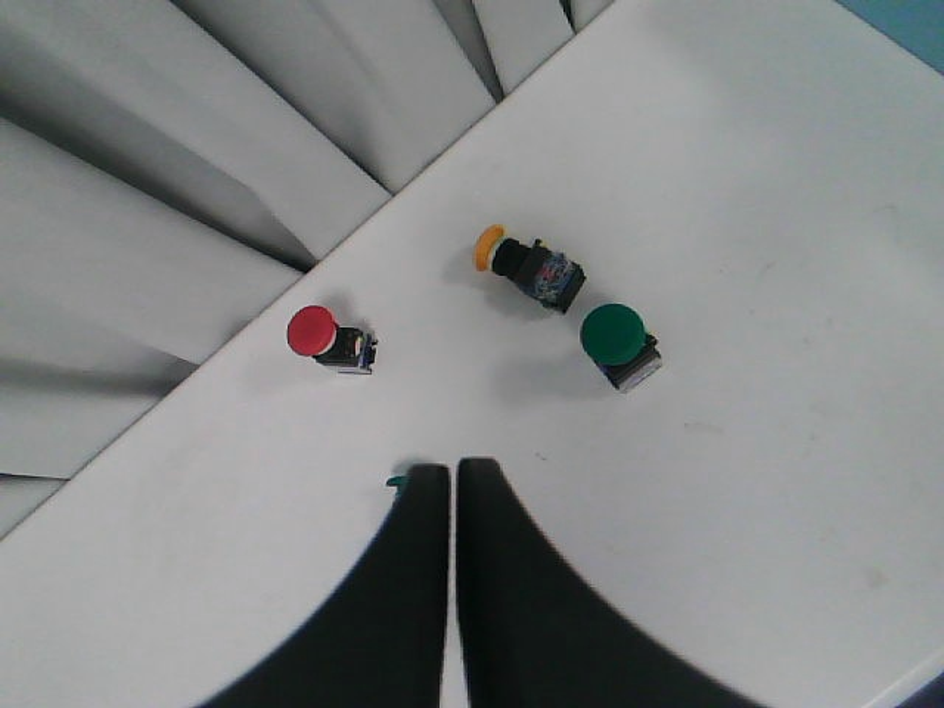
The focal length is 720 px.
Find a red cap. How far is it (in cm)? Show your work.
Location: (313, 328)
Edge pixels: (311, 306), (311, 356)
Size in pixels = 356 − 306 = 50 px
Physical size ≈ 3.7 cm
Depth = focal length × physical size / size in pixels = 720 × 3.7 / 50 = 53.3 cm
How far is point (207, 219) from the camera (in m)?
0.547
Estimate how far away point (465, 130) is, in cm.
61.4
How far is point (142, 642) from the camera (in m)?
0.589
